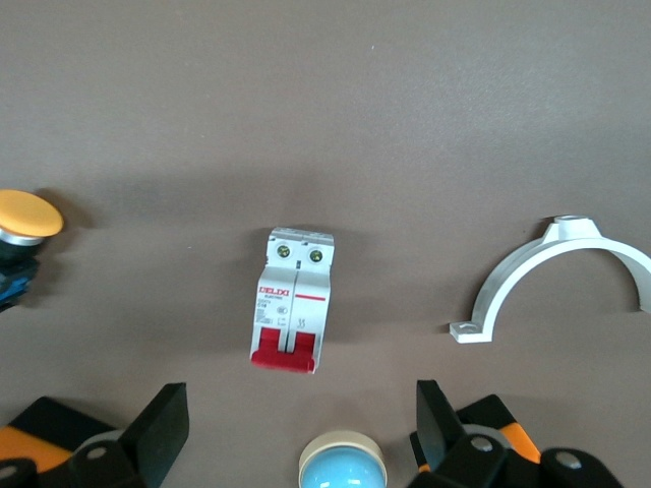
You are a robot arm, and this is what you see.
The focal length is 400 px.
If the image were rotated 180 degrees, which side of the white-grey breaker near (x=293, y=299) would the white curved clamp near (x=573, y=234) be on, right or left?

left

Would it be a mistake to describe the white curved clamp near (x=573, y=234) as being to the right of the white-grey breaker near (x=293, y=299) in this photo?

no

